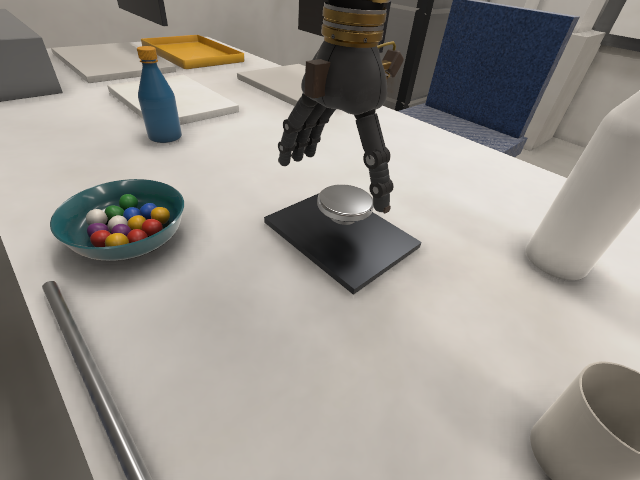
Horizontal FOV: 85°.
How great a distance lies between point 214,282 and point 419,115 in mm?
1348

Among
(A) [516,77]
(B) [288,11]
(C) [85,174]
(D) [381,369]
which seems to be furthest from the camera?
(B) [288,11]

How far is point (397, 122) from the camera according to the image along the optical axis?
2.835ft

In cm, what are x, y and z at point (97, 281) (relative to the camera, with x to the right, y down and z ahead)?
(-25.8, 4.8, 40.4)

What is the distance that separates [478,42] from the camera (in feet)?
4.409

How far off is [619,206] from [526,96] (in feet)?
3.694

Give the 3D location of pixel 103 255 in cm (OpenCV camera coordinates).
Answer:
(-24.4, 1.8, 39.3)

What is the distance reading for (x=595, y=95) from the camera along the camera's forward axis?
2560mm

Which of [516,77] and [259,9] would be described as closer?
[516,77]

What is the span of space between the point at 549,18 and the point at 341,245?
1.254 metres

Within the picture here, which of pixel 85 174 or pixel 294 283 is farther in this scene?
pixel 85 174

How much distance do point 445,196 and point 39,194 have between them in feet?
2.124

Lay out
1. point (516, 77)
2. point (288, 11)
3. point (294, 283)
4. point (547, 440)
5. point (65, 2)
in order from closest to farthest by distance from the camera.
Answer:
point (547, 440) → point (294, 283) → point (516, 77) → point (65, 2) → point (288, 11)

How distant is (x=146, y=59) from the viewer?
599mm

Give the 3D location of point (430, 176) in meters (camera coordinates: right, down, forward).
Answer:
(0.210, -0.121, 0.661)

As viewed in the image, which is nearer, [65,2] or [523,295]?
[523,295]

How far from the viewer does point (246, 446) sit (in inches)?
11.16

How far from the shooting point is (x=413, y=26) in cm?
158.4

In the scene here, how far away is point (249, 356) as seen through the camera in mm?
345

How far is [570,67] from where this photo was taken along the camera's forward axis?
223.1 centimetres

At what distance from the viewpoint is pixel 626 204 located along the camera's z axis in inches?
15.13

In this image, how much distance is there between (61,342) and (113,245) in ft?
0.384

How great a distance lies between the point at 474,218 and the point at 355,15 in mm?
375
